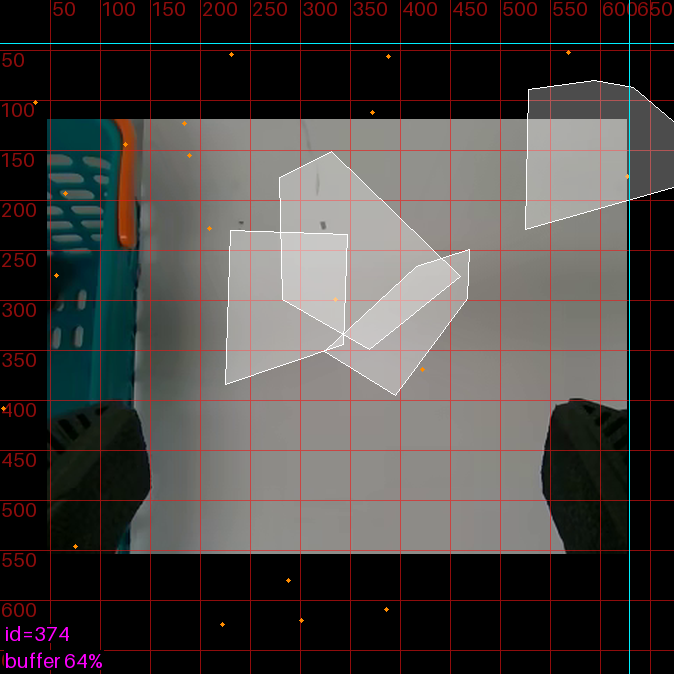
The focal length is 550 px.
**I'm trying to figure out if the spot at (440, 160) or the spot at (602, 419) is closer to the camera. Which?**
the spot at (602, 419)

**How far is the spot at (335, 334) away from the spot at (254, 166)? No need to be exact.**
146 mm

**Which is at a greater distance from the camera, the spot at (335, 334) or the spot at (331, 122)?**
the spot at (331, 122)

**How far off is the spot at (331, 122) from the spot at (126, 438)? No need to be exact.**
375 mm

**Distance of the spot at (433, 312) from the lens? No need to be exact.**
375 mm

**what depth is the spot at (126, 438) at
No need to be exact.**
107 mm

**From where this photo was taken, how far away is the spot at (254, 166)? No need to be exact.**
419 mm

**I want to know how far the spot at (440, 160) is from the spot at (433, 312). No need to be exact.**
127 mm

